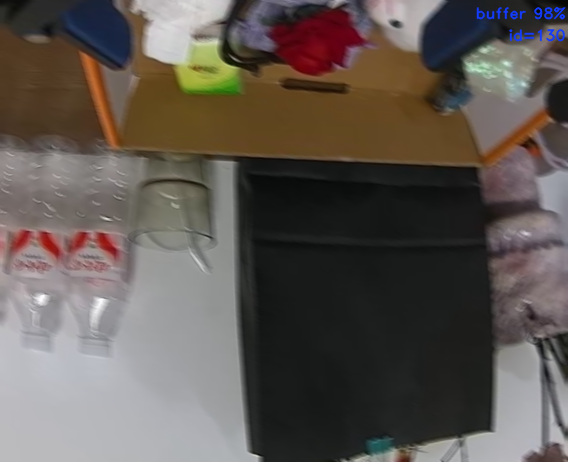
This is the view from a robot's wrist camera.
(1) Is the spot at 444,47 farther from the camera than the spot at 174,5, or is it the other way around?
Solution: The spot at 174,5
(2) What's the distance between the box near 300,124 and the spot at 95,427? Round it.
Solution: 37cm
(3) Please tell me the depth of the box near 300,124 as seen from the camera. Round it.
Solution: 36cm
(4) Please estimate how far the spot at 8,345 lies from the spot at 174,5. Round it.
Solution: 40cm
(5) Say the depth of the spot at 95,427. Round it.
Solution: 41cm
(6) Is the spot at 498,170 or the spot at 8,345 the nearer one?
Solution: The spot at 8,345
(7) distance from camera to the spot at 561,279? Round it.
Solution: 44cm
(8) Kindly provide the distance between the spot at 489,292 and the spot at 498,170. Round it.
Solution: 16cm
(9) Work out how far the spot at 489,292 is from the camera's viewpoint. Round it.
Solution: 43cm
